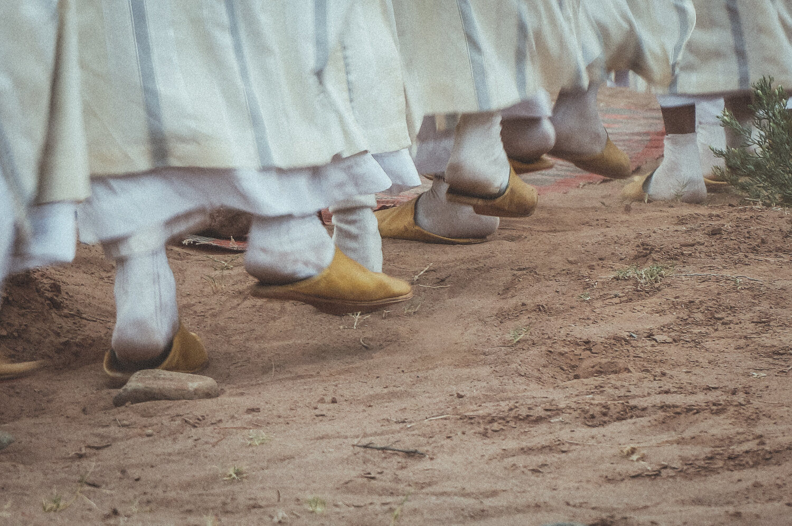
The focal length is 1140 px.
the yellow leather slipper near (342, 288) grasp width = 0.1 metres.
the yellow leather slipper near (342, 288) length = 0.3 metres.
